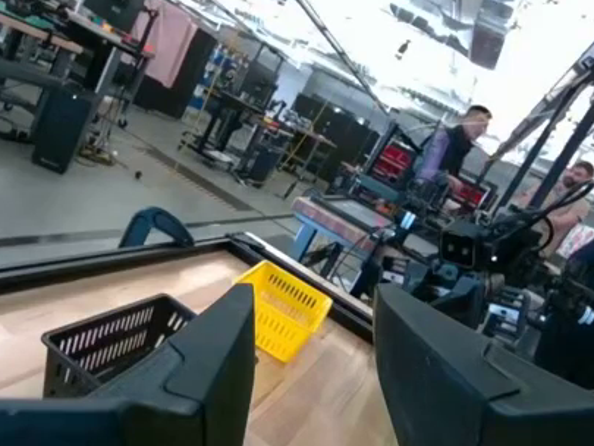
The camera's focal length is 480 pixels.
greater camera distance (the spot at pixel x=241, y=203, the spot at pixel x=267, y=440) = spot at pixel x=241, y=203
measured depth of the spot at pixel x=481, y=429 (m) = 0.06
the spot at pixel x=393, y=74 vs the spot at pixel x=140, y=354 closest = spot at pixel x=140, y=354
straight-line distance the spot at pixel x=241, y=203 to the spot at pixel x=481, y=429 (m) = 5.03
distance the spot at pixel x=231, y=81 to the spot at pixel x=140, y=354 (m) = 5.41
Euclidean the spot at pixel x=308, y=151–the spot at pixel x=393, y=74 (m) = 1.28
